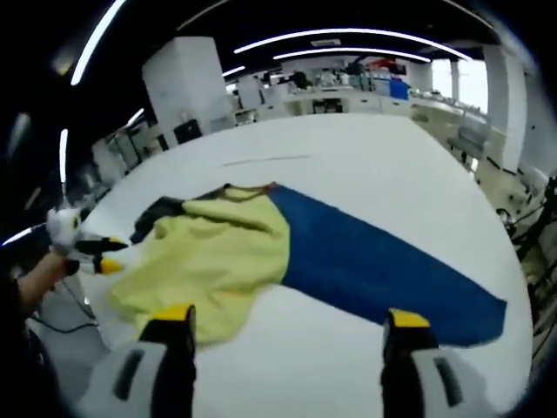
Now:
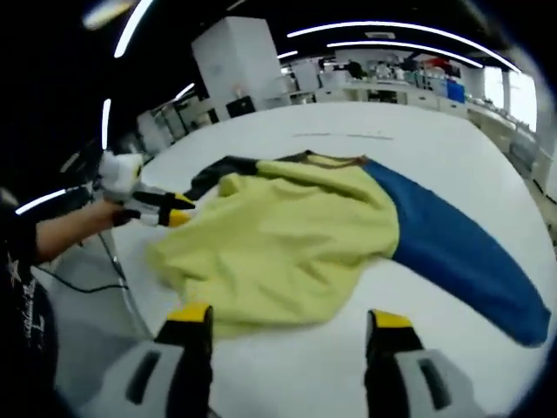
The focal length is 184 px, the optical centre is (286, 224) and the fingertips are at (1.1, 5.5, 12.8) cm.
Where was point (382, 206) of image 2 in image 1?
[278, 235]
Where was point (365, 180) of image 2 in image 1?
[266, 210]
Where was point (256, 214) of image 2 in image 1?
[179, 255]
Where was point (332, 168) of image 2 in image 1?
[242, 201]
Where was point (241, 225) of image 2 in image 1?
[169, 266]
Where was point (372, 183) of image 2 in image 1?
[273, 212]
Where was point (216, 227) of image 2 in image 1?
[152, 269]
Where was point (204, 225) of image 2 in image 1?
[144, 268]
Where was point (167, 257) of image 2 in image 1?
[120, 297]
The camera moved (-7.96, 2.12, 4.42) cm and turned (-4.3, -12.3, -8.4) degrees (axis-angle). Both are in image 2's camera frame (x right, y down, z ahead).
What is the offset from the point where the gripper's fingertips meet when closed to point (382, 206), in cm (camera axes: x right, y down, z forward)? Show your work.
Same point in image 1: (278, 235)
Lens distortion: too large to triangulate
Depth by eye ~ 20.6 cm
Right of the camera ~ 12.0 cm
Down from the camera ~ -2.2 cm
From the fingertips = (right, down, depth) - fingertips = (12.0, -2.2, 20.6) - (1.1, 5.5, 12.8) = (10.9, -7.7, 7.8) cm
Is that point where the fingertips would close? no
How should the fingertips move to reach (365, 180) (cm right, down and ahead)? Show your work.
Same point in image 1: (266, 210)
Lens distortion: too large to triangulate
Depth by eye ~ 25.4 cm
Right of the camera ~ 11.9 cm
Down from the camera ~ -6.6 cm
From the fingertips = (right, down, depth) - fingertips = (11.9, -6.6, 25.4) - (1.1, 5.5, 12.8) = (10.8, -12.1, 12.6) cm
Is that point where the fingertips would close? no
